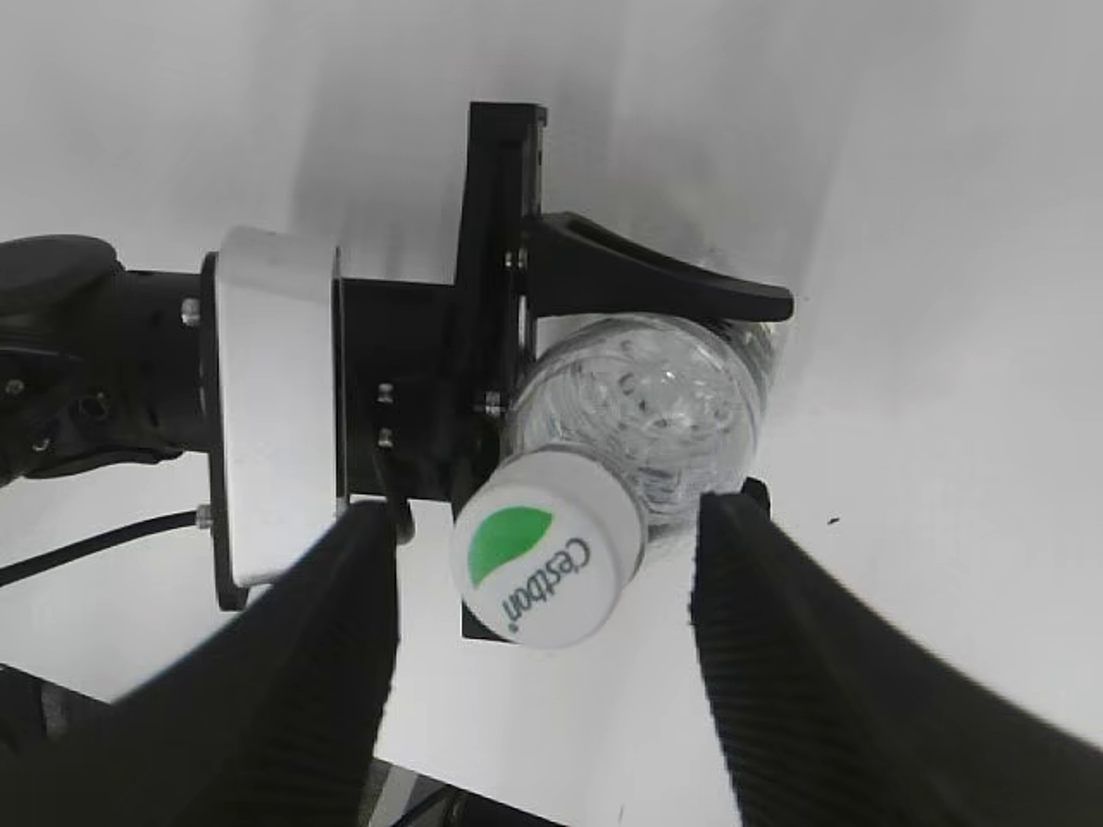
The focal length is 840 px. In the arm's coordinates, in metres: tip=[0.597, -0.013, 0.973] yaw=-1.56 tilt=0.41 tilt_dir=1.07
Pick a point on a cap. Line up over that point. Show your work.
Cap: pixel (547, 547)
Going straight down, the gripper lands at: (584, 514)
Error right in the picture: about -0.006 m
Error up in the picture: about -0.006 m
Picture right, in the arm's axes = (cos(yaw), sin(yaw)) = (cos(-1.56), sin(-1.56)) = (0.011, -1.000)
Picture up, in the arm's axes = (-sin(yaw), cos(yaw)) = (1.000, 0.011)
Move = error right * picture right + error up * picture up = -0.006 * (0.011, -1.000) + (-0.006) * (1.000, 0.011) = (-0.006, 0.006) m
New position = tip + move = (0.597, -0.013) + (-0.006, 0.006) = (0.591, -0.007) m
Length of the move = sqrt((-0.006)^2 + 0.006^2) = 0.008 m
Lined up to begin with (within 0.02 m)? 0.008 < 0.02, so yes
